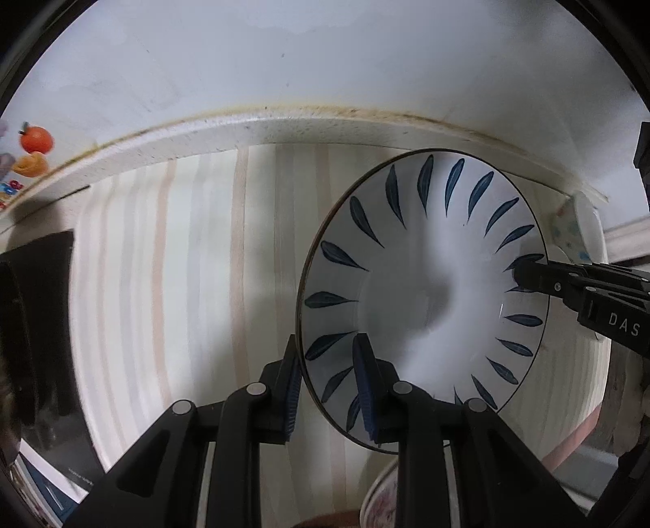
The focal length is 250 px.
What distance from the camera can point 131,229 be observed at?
0.21m

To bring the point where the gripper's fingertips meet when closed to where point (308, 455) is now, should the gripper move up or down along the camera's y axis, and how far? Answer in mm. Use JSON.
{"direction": "down", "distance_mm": 141}

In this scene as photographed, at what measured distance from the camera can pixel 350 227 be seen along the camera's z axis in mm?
124

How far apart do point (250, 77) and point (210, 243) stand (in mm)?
156

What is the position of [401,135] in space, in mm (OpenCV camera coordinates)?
(80, -150, 228)

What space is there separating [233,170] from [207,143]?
0.04m

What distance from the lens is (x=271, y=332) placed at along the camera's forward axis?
21.1 centimetres

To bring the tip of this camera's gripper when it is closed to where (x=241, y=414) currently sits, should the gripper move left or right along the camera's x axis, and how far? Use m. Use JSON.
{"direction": "left", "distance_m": 0.025}

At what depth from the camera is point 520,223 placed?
138mm

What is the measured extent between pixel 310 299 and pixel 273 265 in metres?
0.11

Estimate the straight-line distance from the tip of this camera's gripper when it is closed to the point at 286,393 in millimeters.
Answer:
54

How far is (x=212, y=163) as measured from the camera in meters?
0.23

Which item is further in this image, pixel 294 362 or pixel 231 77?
pixel 231 77

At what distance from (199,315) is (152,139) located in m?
0.19

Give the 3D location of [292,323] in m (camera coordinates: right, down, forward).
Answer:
(-0.030, 0.041, 0.215)

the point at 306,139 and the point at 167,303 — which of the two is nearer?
the point at 167,303

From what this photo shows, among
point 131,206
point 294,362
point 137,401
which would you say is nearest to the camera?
point 294,362

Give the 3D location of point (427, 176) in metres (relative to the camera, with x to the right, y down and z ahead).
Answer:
(0.059, -0.059, 0.130)

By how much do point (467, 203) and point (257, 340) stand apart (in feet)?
0.65

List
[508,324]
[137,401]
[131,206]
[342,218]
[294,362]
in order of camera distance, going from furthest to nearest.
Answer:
1. [131,206]
2. [137,401]
3. [508,324]
4. [342,218]
5. [294,362]

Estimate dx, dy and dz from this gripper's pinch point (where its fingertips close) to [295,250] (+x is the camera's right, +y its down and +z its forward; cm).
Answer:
(-2.8, -5.7, 9.3)

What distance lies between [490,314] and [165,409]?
0.30m

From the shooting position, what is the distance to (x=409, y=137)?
231 millimetres

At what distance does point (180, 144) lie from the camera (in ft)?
0.67

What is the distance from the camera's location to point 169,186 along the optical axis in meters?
0.22

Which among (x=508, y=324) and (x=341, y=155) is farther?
(x=341, y=155)

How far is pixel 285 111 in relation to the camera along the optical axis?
0.20 m
